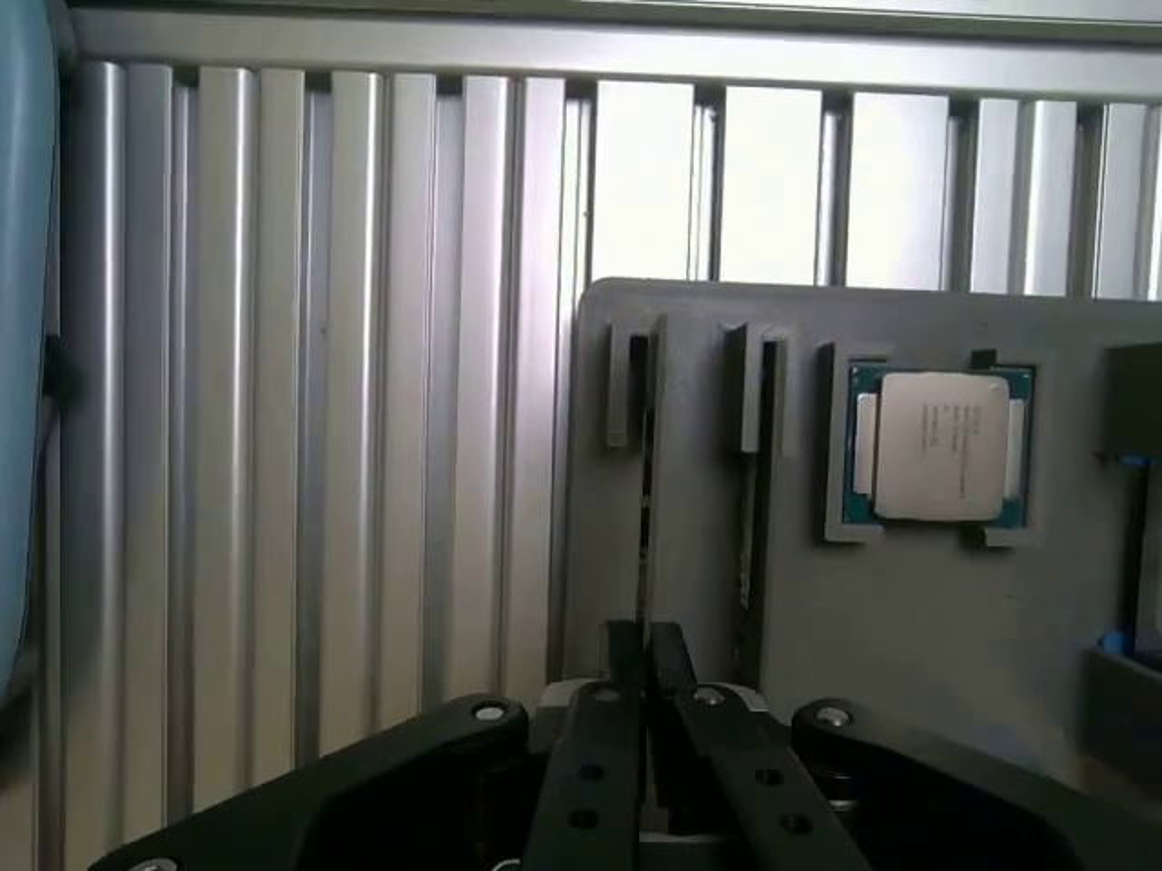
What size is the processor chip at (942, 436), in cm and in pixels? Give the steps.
Real span ≈ 4.2 cm
Edge pixels: (939, 519), (946, 372)
Apparent span = √((946 - 939)² + (519 - 372)²) = 147 px
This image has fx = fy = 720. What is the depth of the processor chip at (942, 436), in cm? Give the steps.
Distance from the camera = focal length · real span / apparent span = 720 · 4.2 / 147 = 20.6 cm
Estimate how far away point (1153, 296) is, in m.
0.224
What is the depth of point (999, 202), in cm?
22.2
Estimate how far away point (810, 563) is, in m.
0.216
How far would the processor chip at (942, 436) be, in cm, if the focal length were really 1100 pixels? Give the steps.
Distance from the camera = focal length · real span / apparent span = 1100 · 4.2 / 147 = 31.4 cm
